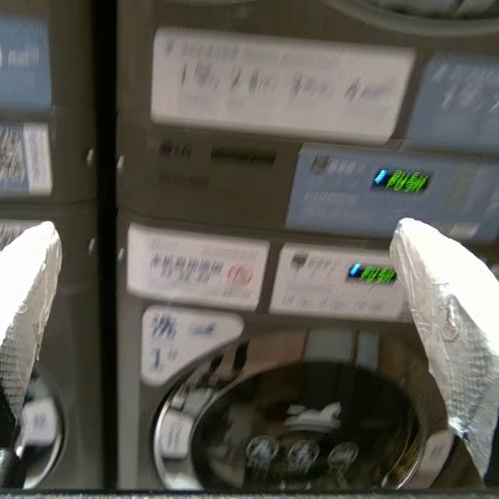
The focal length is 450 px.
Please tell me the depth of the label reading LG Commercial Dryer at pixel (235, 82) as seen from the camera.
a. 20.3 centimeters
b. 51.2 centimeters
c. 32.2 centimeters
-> b.
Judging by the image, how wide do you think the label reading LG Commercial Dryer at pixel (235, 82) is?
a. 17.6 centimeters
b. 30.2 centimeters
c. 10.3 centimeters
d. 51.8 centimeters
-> c.
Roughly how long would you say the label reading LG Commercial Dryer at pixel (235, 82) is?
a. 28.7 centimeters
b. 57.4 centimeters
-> a.
